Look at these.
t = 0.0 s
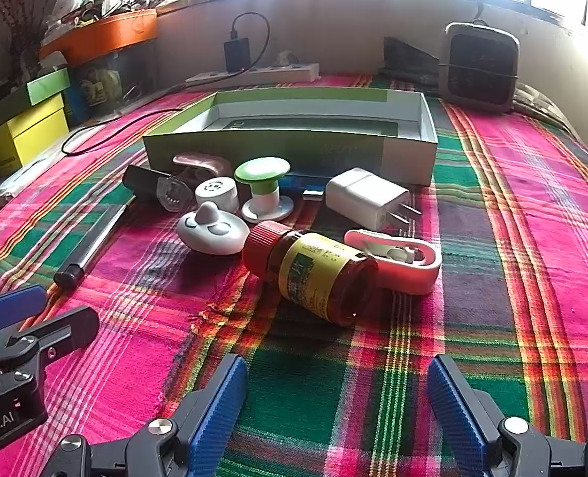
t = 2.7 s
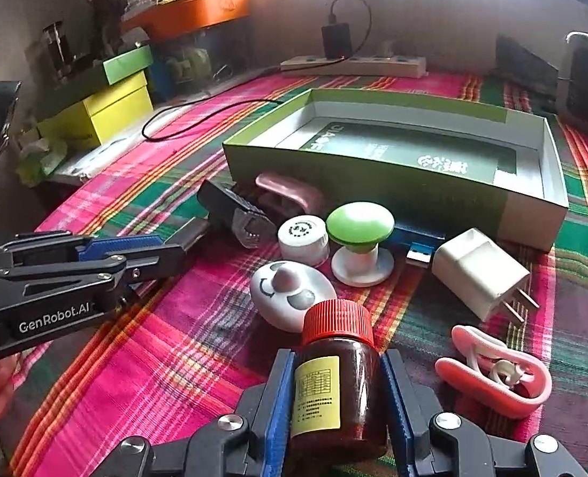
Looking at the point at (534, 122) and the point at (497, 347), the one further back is the point at (534, 122).
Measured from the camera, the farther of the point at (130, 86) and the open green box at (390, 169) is the point at (130, 86).
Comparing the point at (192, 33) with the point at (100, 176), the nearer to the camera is the point at (100, 176).
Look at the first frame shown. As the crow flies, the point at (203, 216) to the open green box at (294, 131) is 9.7 centimeters.
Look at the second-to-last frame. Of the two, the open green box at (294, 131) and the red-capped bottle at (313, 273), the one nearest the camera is the red-capped bottle.
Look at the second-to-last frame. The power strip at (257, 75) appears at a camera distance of 55.4 centimeters.
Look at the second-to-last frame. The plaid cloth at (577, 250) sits 15.8 centimeters from the camera.
